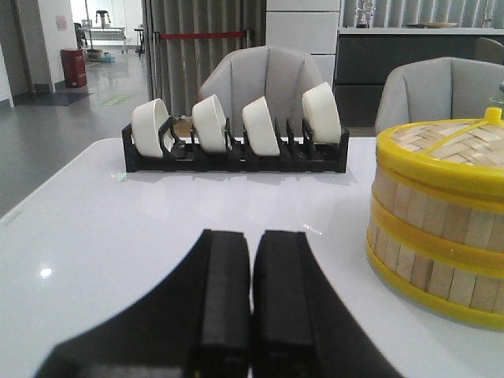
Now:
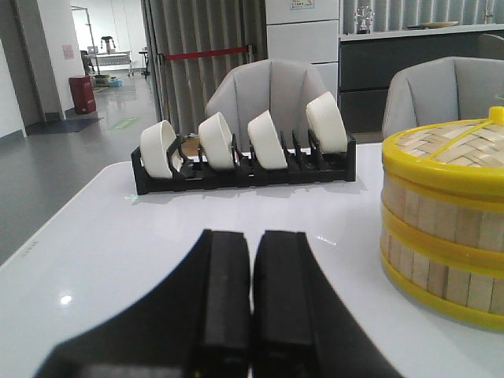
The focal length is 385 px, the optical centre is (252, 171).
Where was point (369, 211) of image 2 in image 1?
[358, 203]
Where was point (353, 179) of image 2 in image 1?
[344, 171]
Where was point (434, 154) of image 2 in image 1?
[428, 150]
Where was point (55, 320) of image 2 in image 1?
[37, 291]
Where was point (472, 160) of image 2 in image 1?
[465, 158]
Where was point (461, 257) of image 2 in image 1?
[446, 252]
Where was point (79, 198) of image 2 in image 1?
[66, 172]
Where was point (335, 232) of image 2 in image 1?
[322, 222]
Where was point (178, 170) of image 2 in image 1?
[169, 150]
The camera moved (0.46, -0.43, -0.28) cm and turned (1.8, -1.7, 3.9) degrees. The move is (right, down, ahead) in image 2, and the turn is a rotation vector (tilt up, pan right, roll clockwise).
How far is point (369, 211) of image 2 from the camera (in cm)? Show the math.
Match in image 1: (358, 203)
Lens distortion: small
With the camera's turn undone = (358, 203) rotated by (-1.8, 1.7, -3.9) degrees = (373, 208)
Shift in x = 373 - 369 = 4 px, too small to triangulate
Estimated depth ≈ 59.1 cm
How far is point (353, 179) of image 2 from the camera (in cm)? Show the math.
Match in image 1: (344, 171)
Lens distortion: small
With the camera's turn undone = (344, 171) rotated by (-1.8, 1.7, -3.9) degrees = (356, 176)
Shift in x = 356 - 353 = 3 px, too small to triangulate
Estimated depth ≈ 70.5 cm
